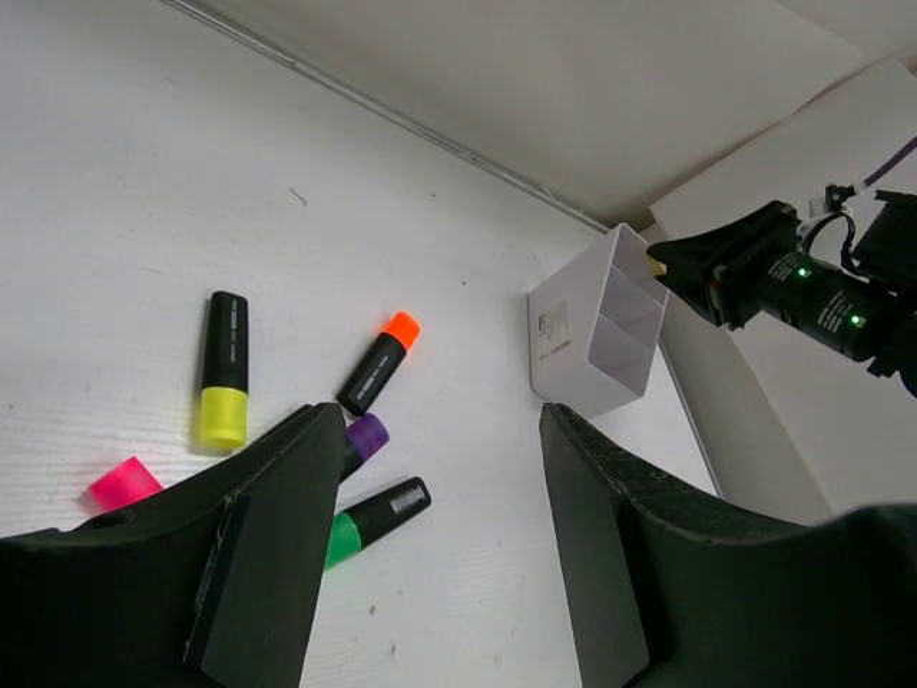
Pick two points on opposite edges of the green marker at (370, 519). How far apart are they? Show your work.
True size ~ 2.6 cm
Opposite edges: (361, 502), (380, 537)
Size in pixels = sqrt((380 - 361)**2 + (537 - 502)**2) = 40 px
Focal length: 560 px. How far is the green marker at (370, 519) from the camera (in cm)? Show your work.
Depth = focal length * true size / size in pixels = 560 * 2.6 / 40 = 36.4 cm
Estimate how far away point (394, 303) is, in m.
0.49
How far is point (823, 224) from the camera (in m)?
0.49
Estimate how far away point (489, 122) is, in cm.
71.8
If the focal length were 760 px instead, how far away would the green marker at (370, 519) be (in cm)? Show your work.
Depth = focal length * true size / size in pixels = 760 * 2.6 / 40 = 49.4 cm
